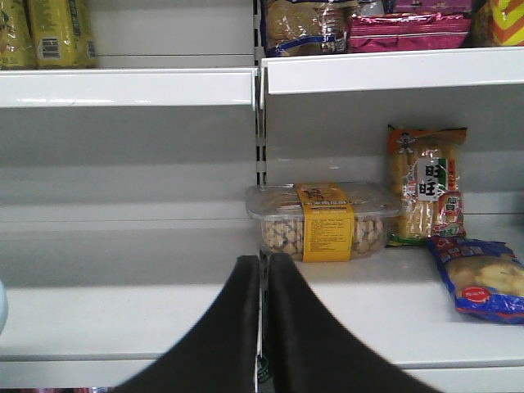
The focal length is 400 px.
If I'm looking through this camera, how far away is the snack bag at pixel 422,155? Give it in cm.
68.1 centimetres.
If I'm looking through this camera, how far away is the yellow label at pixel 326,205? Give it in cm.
61.6 centimetres.
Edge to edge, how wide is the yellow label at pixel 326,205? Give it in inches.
2.8 inches.
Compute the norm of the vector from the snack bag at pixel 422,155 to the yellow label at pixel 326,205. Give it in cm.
19.9 centimetres.
